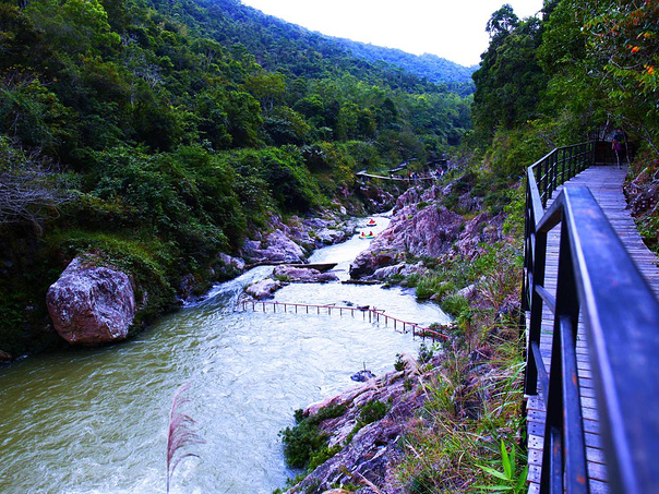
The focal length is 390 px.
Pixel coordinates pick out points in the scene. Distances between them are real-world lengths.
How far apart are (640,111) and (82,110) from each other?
21626mm

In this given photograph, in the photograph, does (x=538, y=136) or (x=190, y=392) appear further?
(x=538, y=136)

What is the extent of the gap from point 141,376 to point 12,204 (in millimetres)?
5961

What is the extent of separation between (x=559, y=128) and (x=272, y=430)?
12.5m

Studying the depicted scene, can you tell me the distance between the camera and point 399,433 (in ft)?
15.2

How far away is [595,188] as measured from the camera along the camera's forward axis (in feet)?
25.8

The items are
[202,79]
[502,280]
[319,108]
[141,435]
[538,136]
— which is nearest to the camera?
[502,280]

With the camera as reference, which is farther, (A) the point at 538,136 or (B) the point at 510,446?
(A) the point at 538,136

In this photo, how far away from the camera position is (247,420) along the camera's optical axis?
8018 mm

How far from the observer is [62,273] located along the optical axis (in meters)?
11.3

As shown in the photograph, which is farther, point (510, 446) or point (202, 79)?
point (202, 79)

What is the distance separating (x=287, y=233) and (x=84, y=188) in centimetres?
1217

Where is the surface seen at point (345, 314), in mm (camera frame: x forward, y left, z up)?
(13676, -571, -2385)

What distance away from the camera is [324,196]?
1399 inches

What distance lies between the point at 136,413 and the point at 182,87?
33.2 metres

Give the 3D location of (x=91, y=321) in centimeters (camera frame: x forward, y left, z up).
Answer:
(1084, 649, -202)

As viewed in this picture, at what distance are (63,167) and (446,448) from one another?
57.3 ft

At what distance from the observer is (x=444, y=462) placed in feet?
10.0

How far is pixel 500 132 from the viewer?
2074 centimetres

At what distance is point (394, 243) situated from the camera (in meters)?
20.4

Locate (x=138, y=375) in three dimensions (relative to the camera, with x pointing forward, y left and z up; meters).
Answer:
(9.83, 4.74, -3.20)

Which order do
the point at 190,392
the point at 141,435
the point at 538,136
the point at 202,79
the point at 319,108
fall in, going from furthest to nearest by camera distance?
the point at 319,108
the point at 202,79
the point at 538,136
the point at 190,392
the point at 141,435

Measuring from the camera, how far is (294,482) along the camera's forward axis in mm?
6166
